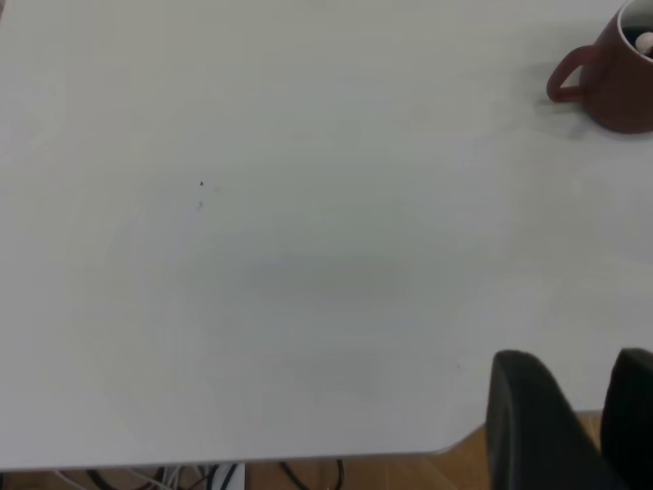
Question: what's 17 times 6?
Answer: It's 102

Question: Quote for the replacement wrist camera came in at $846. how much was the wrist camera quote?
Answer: The quote was $846.

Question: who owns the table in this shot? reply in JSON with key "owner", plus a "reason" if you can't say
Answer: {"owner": null, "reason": "can't tell the owner from a photo"}

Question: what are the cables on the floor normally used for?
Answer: Cables like those normally carry power or data between devices.

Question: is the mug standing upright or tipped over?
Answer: The mug is standing upright.

Question: Depth reading at the red cup at pixel 623,78?
Answer: ~50.6 cm

